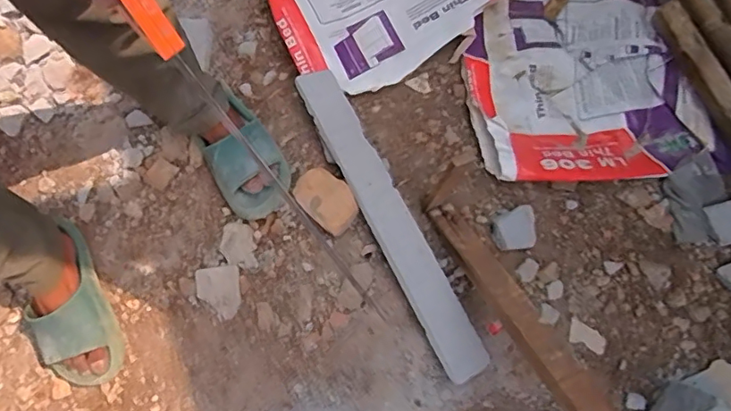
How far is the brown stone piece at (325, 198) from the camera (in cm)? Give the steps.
Endpoints: (302, 174), (351, 223)
Physical span ~ 12.2 cm
Apparent span = sqrt((351 - 302)**2 + (223 - 174)**2) = 69 px
Focal length ~ 540 px
Depth = focal length * physical span / apparent span = 540 * 12.2 / 69 = 95.5 cm
